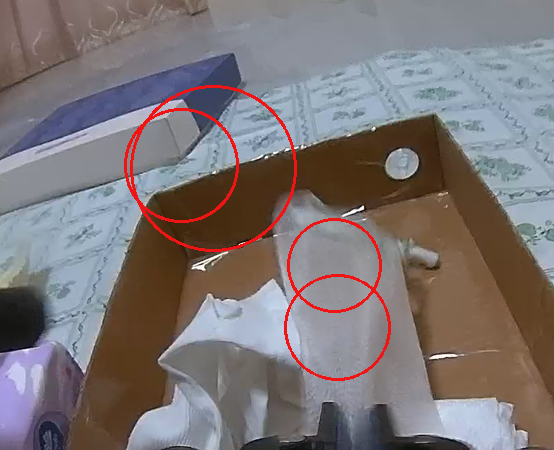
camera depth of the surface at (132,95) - 0.71 meters.
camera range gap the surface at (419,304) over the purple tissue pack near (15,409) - 0.05 meters.
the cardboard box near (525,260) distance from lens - 0.21 meters.
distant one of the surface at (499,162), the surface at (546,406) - The surface at (499,162).
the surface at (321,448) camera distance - 0.10 meters.
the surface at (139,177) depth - 0.58 meters.
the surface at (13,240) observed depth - 0.57 meters.
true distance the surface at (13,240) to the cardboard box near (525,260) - 0.57 meters.
